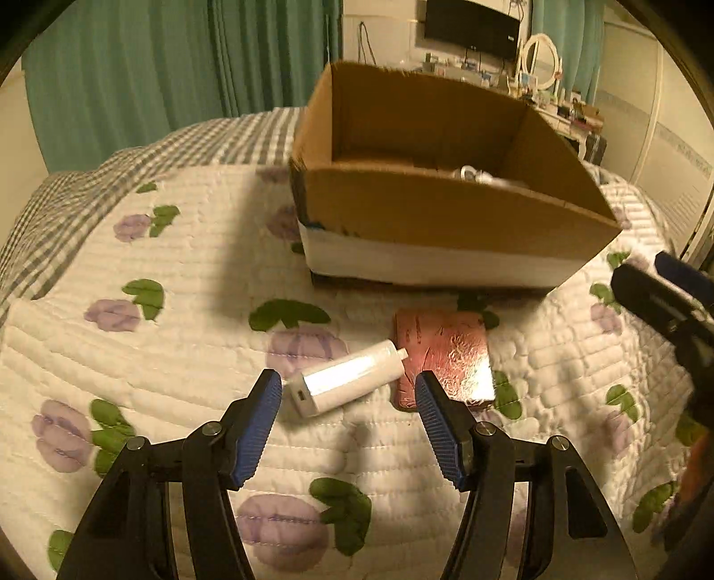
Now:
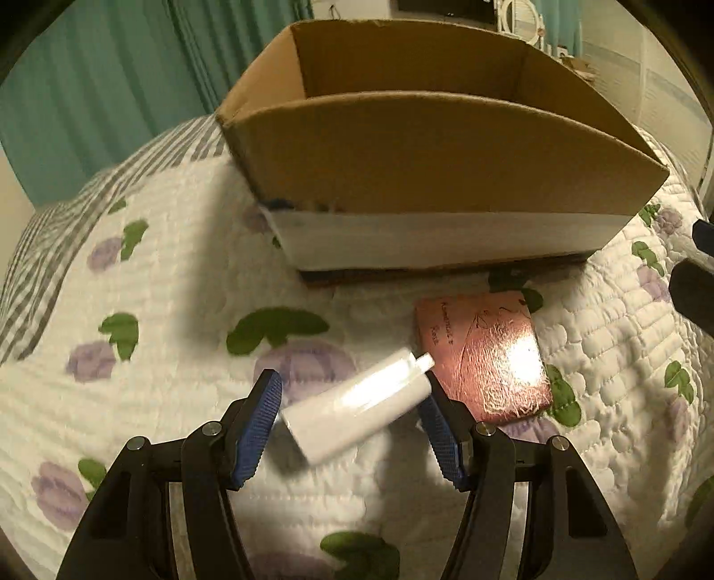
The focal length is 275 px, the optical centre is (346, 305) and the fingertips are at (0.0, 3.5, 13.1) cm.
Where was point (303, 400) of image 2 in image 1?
[306, 371]
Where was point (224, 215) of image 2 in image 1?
[252, 218]
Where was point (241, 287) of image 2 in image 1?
[263, 279]
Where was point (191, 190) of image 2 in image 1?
[222, 190]
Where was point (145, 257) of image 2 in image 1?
[175, 239]
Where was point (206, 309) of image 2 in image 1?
[231, 291]
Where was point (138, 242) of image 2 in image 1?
[168, 224]
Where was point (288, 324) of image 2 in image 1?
[299, 313]
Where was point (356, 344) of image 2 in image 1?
[349, 335]
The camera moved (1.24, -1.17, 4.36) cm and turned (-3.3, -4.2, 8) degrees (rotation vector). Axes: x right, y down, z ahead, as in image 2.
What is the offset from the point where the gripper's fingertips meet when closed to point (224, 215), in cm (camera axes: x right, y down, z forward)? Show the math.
Same point in image 1: (252, 218)
Lens distortion: too large to triangulate
Depth ~ 18.0 cm
Right of the camera ~ -9.0 cm
Down from the camera ~ -6.6 cm
From the fingertips = (right, down, depth) - fingertips = (-9.0, -6.6, 18.0) - (0.0, 3.5, 13.1) = (-9.0, -10.1, 4.9) cm
Between the fingers? no
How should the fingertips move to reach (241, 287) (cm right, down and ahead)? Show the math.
Same point in image 1: (263, 279)
Lens distortion: small
Corrected for the turn = (263, 279) rotated by (3.3, 4.2, -8) degrees = (280, 274)
Disparity in x = 280 - 241 = 39 px
Pixels from centre = 280 - 346 = -66 px
Depth = (focal length * move right - pixels from centre * move ahead) / disparity = (275 * 1.24 - (-66) * 4.36) / 39 = (341 - (-287.76)) / 39 = 628.76 / 39 = 16.1 cm
Right of the camera ~ -6.5 cm
Down from the camera ~ -1.1 cm
From the fingertips = (right, down, depth) - fingertips = (-6.5, -1.1, 16.1) - (0.0, 3.5, 13.1) = (-6.5, -4.6, 3.0) cm
Between the fingers? no
